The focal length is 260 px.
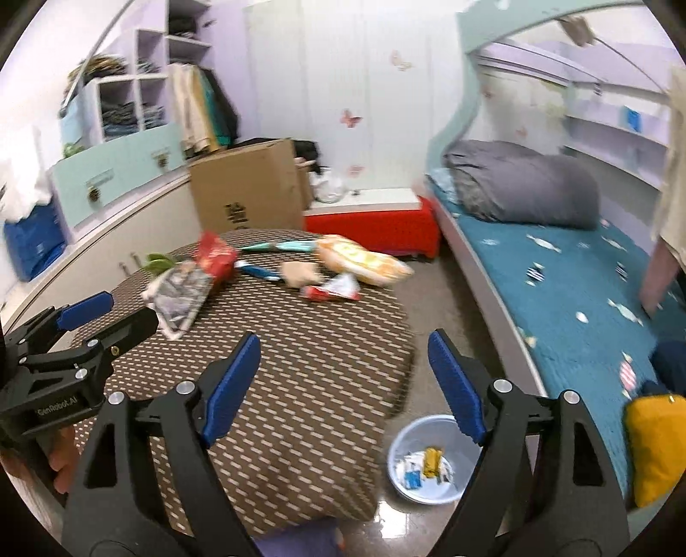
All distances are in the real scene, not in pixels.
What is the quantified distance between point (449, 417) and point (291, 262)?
1.796 ft

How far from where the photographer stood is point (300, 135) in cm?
155.6

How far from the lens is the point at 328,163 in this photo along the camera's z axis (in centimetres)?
165.5

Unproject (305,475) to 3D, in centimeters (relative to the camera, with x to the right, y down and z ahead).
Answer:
(-3.0, 16.0, 15.0)

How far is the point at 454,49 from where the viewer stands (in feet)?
3.753

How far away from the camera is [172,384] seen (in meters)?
0.222

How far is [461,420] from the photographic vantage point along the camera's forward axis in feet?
0.242

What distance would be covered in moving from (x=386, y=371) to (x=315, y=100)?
1658 mm

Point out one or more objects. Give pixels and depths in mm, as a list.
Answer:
- basin (428, 476): 579 mm

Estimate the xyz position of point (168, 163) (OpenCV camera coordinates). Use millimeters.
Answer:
(-832, -471, 977)

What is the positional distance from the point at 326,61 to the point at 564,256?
1.655 meters

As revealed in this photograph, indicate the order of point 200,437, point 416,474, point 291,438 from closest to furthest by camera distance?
point 200,437 < point 291,438 < point 416,474

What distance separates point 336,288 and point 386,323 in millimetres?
79

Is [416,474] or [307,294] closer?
[307,294]

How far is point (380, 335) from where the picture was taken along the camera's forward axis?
270 mm

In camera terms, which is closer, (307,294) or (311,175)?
(307,294)

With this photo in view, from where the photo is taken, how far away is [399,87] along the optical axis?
1.351 metres

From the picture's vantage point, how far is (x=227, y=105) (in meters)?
1.264
